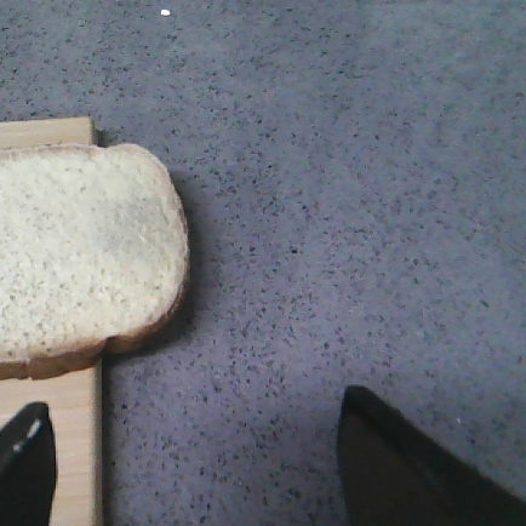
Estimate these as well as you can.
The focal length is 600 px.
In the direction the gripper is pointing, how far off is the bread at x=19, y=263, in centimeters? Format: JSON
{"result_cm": 14.7}

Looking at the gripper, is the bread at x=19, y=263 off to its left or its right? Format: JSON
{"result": "left"}

